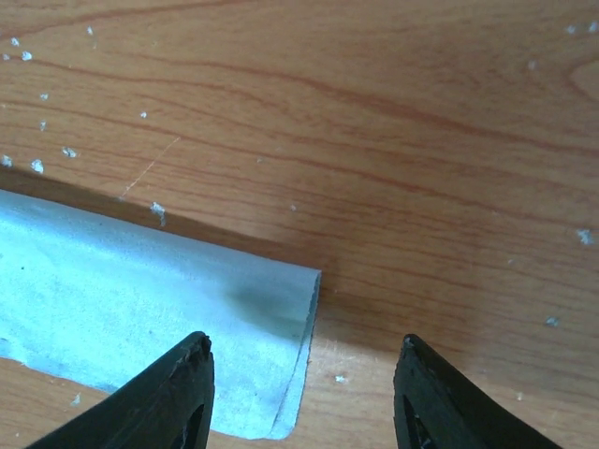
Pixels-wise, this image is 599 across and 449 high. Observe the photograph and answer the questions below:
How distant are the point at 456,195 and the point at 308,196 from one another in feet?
0.127

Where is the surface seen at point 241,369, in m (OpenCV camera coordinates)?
(-0.018, 0.046, 0.116)

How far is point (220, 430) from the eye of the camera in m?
0.121

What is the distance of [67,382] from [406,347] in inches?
4.90

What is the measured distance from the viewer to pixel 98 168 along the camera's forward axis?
0.375ft

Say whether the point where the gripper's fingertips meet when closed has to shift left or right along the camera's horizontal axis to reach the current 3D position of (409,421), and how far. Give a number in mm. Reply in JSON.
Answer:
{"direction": "right", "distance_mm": 24}

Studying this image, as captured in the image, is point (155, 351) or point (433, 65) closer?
point (433, 65)

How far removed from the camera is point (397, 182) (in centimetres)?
9.6

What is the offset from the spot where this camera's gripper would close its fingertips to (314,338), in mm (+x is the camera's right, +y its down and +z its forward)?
(3, 2, 14)

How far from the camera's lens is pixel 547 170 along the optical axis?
8.8 cm

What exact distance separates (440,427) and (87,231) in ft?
0.354

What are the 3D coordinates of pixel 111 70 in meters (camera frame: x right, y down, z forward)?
(-0.055, -0.045, 0.107)

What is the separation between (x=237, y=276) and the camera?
0.109 m

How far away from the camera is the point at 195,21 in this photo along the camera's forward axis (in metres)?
0.099

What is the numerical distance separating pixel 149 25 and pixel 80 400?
0.132 m

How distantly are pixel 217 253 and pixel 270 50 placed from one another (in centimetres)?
5.8

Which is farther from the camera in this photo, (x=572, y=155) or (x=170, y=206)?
(x=170, y=206)

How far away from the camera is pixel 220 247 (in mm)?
109

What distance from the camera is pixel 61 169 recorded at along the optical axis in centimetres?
11.7

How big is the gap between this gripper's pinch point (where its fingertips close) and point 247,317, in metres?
0.024

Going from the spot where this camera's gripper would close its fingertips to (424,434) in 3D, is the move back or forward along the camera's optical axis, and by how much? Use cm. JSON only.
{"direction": "back", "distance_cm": 1.7}

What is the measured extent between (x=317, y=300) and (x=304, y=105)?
55 mm

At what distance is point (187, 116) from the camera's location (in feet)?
0.344

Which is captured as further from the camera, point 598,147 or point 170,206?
point 170,206

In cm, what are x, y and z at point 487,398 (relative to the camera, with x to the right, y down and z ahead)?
(3.2, 3.0, 6.2)
